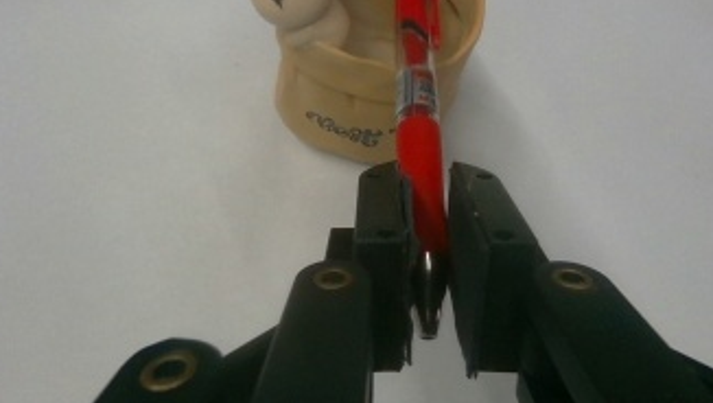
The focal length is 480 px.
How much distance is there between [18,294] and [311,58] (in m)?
0.159

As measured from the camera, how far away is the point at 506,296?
0.071 metres

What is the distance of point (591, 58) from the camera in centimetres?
26.0

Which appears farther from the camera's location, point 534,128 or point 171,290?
point 534,128

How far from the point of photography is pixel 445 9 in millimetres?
196

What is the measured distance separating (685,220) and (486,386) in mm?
130

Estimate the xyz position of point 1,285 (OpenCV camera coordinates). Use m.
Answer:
(-0.149, 0.035, 0.208)

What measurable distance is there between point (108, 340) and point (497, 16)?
0.839 ft

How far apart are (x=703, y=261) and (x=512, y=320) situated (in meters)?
0.202

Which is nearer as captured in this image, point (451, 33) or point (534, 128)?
point (451, 33)

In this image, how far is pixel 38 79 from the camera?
0.812ft

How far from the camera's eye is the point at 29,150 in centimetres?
23.2

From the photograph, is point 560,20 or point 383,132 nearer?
point 383,132

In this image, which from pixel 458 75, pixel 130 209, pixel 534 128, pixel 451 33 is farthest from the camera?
pixel 534 128

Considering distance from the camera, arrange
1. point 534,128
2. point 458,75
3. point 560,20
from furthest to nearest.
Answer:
1. point 560,20
2. point 534,128
3. point 458,75

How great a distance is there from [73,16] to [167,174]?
11.7cm

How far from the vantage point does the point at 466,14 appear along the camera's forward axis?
18.1cm

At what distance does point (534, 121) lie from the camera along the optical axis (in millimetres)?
244

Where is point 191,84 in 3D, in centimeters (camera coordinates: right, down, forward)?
(-8.5, -6.1, 24.8)

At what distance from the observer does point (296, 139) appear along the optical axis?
0.236m

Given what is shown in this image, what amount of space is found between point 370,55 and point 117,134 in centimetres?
13.2

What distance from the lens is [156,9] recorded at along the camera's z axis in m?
0.266

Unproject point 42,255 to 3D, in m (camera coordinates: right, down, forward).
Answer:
(-0.136, 0.023, 0.213)
